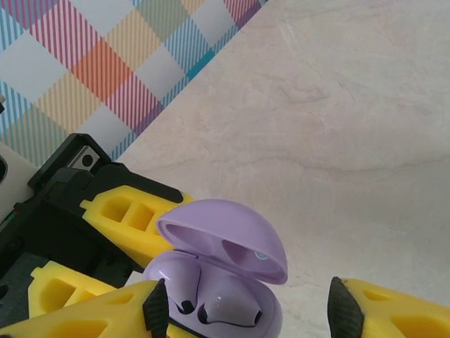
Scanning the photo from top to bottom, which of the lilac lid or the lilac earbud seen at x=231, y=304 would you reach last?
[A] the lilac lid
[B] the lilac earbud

[B] the lilac earbud

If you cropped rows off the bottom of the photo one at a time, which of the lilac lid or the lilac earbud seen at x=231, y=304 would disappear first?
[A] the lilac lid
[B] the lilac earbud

[B] the lilac earbud

